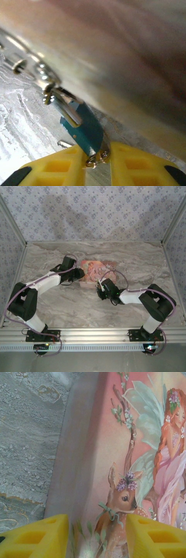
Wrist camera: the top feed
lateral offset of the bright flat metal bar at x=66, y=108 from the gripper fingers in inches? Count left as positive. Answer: 0.6
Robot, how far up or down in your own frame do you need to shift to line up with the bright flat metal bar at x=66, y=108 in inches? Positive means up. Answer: 1.5
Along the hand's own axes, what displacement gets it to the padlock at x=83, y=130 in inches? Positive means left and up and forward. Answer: (0.3, 0.9, -0.4)
